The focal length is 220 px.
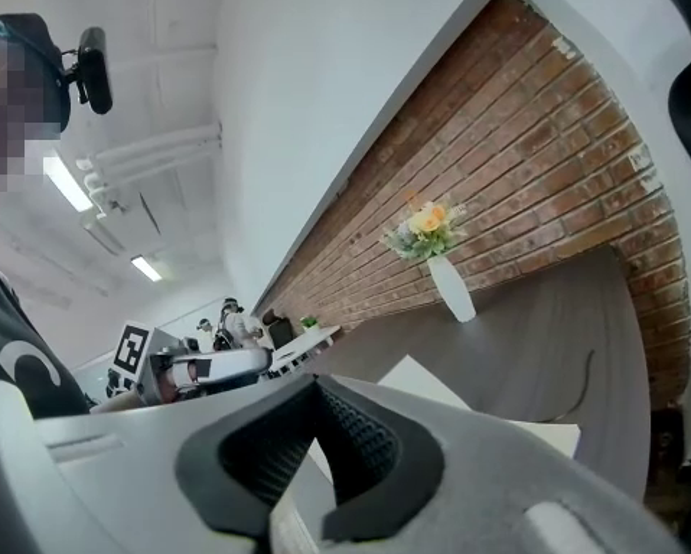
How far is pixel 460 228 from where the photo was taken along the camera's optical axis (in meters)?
0.696

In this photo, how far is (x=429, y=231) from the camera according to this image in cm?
49.7

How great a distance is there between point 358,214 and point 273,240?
0.868 m

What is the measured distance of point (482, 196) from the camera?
599 millimetres

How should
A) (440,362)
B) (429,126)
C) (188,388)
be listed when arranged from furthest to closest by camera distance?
1. (429,126)
2. (440,362)
3. (188,388)

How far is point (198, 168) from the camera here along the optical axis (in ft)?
6.810

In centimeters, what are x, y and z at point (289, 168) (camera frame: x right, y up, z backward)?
(-28.8, 58.1, -105.5)

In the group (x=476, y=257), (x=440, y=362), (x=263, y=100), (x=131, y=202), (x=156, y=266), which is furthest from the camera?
(x=156, y=266)

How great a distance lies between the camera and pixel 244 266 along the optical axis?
110.27 inches

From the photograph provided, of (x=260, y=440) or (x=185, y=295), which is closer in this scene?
(x=260, y=440)

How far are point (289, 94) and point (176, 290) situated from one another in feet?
15.539

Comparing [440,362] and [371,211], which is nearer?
[440,362]

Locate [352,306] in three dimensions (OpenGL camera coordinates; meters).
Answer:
(0.049, -0.193, -1.423)

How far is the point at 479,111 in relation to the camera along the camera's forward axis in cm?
48.1

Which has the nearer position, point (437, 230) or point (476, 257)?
point (437, 230)

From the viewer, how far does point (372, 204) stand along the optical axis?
3.065 feet

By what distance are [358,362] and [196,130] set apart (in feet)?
7.207

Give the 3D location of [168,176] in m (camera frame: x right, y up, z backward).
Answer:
(-2.030, 1.179, -1.902)

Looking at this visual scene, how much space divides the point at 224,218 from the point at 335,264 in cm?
220.7

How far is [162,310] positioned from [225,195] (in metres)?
3.327

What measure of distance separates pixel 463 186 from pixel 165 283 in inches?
209.56

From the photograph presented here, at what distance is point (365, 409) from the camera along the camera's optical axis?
79 millimetres

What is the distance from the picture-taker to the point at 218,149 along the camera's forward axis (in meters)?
1.709
